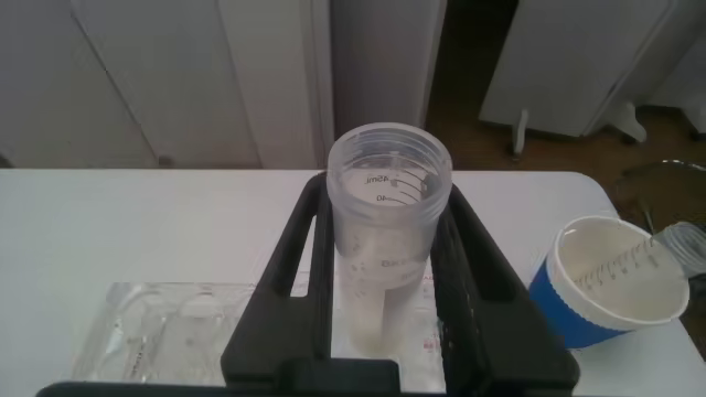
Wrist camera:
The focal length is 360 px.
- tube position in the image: (388, 175)
